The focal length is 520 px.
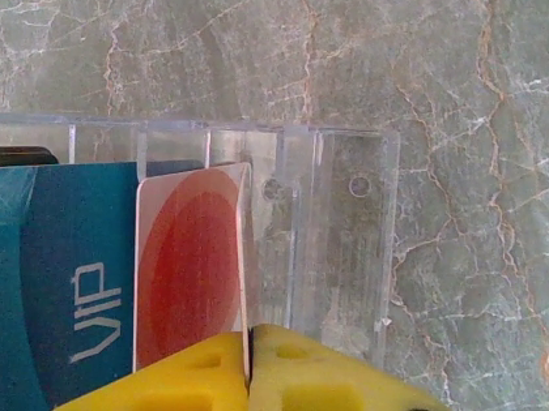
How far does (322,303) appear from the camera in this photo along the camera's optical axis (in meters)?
0.177

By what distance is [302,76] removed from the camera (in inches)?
6.54

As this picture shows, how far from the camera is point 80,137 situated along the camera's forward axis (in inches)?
7.16

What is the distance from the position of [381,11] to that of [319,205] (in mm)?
65

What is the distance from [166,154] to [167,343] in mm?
79

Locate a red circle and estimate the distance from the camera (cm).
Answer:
[191,268], 12.0 cm

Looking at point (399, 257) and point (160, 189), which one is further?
point (399, 257)

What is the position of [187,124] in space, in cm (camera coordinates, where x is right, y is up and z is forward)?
(-3.0, 2.8, 17.4)

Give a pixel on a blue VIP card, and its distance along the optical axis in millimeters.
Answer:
[56,308], 103 millimeters

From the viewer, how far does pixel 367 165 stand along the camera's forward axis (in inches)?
6.58

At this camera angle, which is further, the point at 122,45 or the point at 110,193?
the point at 122,45

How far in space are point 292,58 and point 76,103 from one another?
3.13 inches

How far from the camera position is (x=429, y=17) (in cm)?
15.8

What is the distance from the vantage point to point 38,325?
10.0 cm

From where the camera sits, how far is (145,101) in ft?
0.577

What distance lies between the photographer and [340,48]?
16.3cm

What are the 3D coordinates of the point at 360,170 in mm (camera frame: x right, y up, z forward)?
(28, 12, 168)

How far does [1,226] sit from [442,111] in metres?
0.129

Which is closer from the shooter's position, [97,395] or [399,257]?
[97,395]

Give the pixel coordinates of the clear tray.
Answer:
(337, 228)
